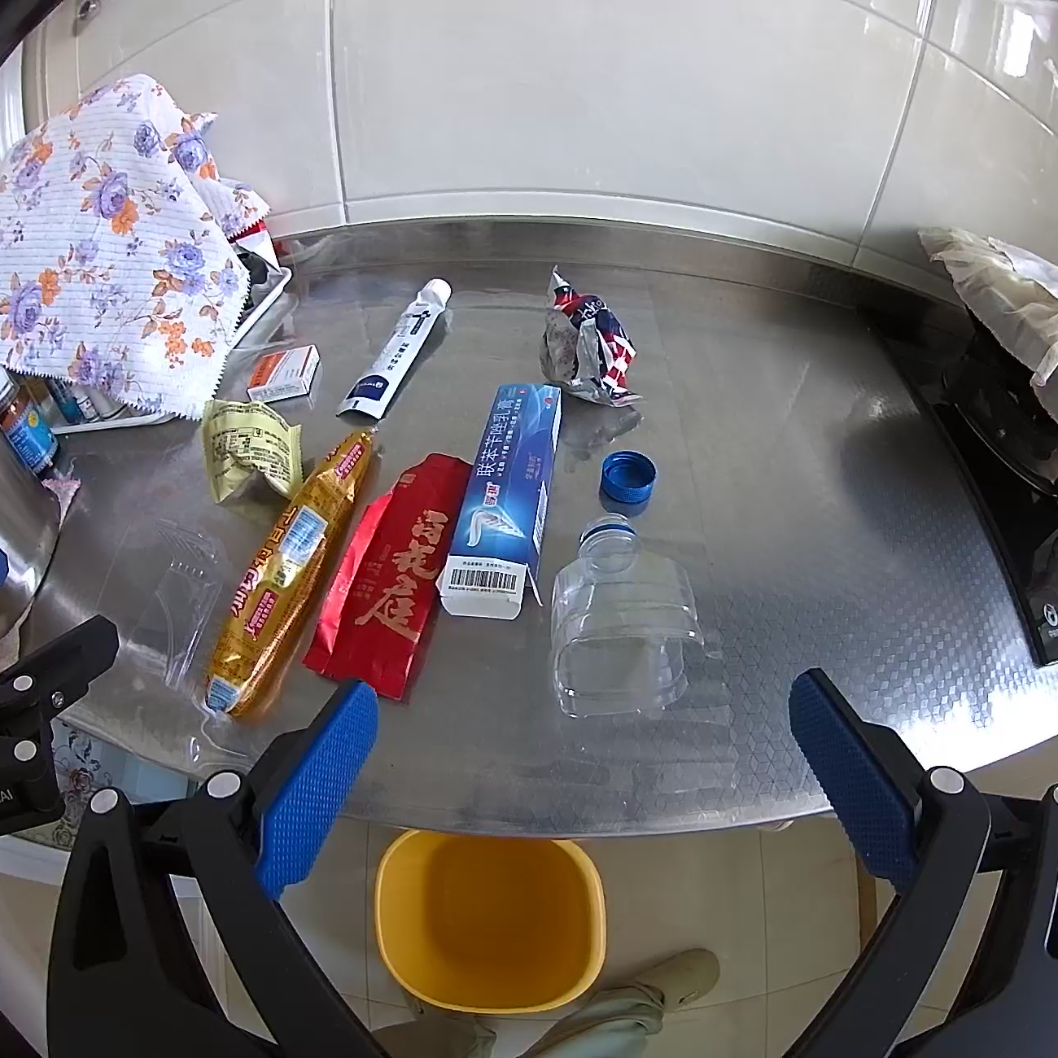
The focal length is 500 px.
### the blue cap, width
3.2 centimetres.

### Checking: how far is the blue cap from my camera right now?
30.4 centimetres.

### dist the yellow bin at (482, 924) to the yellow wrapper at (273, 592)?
55.9 centimetres.

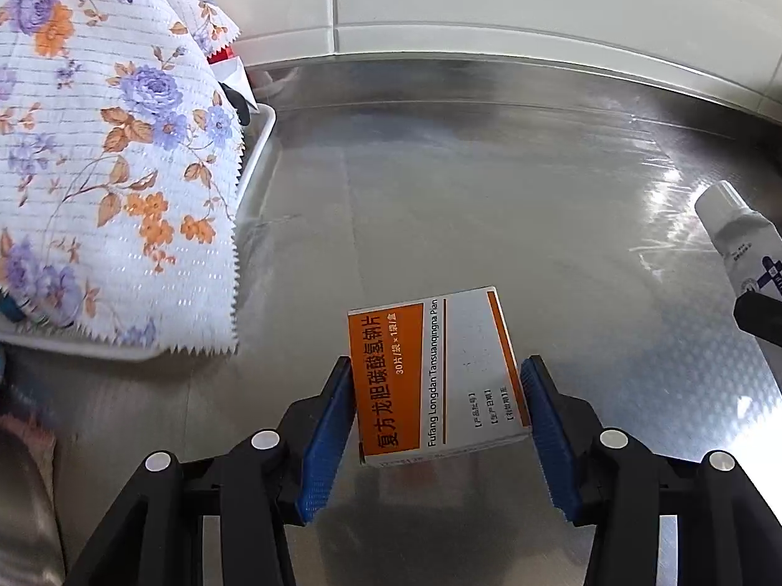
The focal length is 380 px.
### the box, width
4.8 centimetres.

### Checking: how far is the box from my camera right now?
10.6 centimetres.

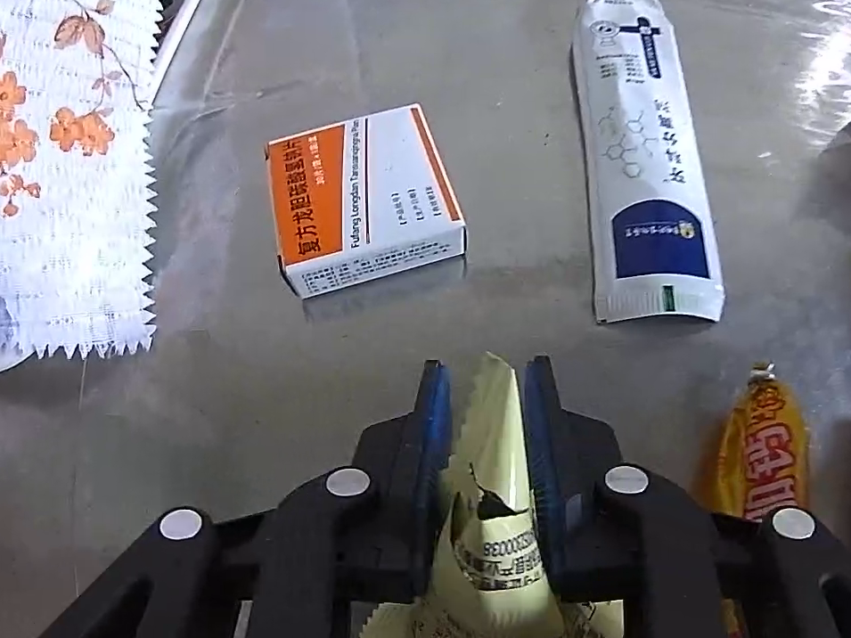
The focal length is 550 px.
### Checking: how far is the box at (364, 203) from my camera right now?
14.6 centimetres.

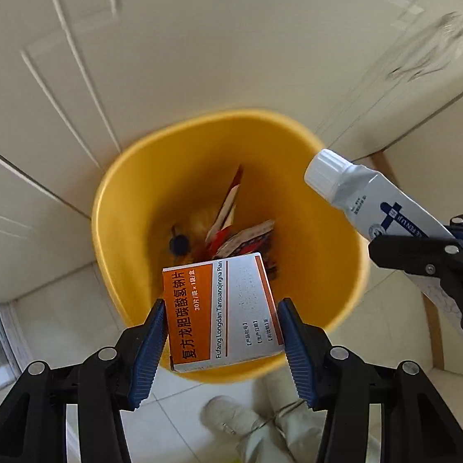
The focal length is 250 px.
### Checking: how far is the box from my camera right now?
10.7 centimetres.

